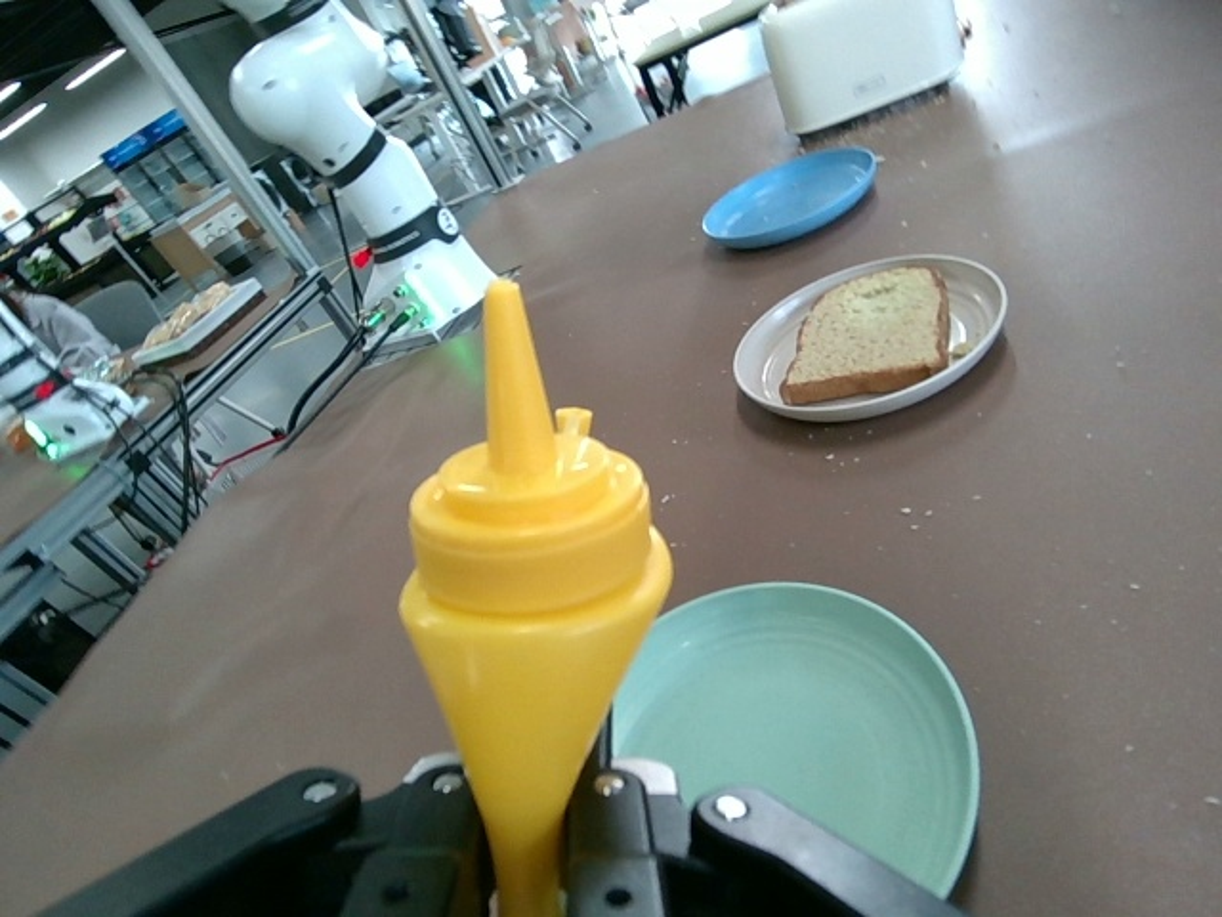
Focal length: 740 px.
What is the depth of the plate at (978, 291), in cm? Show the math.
True size ≈ 19.5 cm
Edge pixels: (737, 384), (1007, 294)
Size in pixels = √((1007 - 737)² + (384 - 294)²) = 285 px
Depth = focal length × true size / size in pixels = 740 × 19.5 / 285 = 50.6 cm
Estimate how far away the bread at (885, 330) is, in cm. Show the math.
True size ≈ 10.9 cm
Edge pixels: (797, 344), (948, 321)
Size in pixels = √((948 - 797)² + (344 - 321)²) = 153 px
Depth = focal length × true size / size in pixels = 740 × 10.9 / 153 = 52.7 cm
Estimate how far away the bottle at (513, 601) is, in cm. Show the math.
True size ≈ 3.5 cm
Edge pixels: (416, 569), (639, 643)
Size in pixels = √((639 - 416)² + (643 - 569)²) = 235 px
Depth = focal length × true size / size in pixels = 740 × 3.5 / 235 = 11.0 cm
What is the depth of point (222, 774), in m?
0.511
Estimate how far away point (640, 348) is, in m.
0.740
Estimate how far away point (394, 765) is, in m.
0.450
